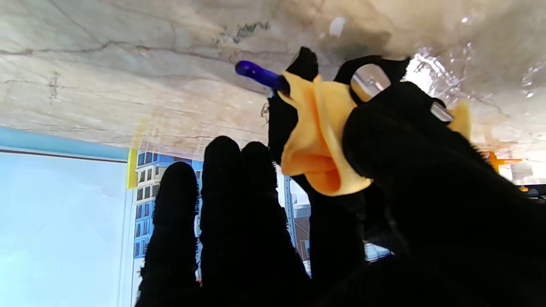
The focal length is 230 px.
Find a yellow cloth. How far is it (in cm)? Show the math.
Position in the image: (321, 100)
Edge pixels: (324, 81), (327, 195)
Size in the image = √((327 - 324)² + (195 - 81)²) = 114 px
Physical size ≈ 4.7 cm
Distance = focal length × physical size / size in the image = 230 × 4.7 / 114 = 9.5 cm
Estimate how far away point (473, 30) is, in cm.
11.2
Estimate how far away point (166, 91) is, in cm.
18.4
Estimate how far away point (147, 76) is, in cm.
16.4
